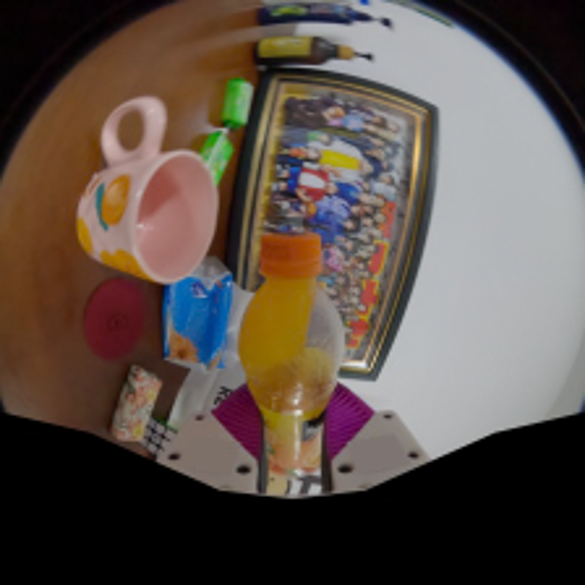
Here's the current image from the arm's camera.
closer to viewer the pink pitcher at (147, 210) vs the green bottle at (228, 126): pink pitcher
the small speckled packet at (134, 403) z-depth (centimetres): 19.7
camera-to-pixel (168, 181) distance (centimetres): 15.3
distance from camera to pixel (186, 335) (centimetres): 29.0
3D dist pixel (186, 335) to the pink pitcher at (147, 210) (centimetres): 18.0
farther object (pixel (356, 160) | pixel (393, 327)): pixel (393, 327)
pixel (445, 186) depth estimate (centimetres): 35.7
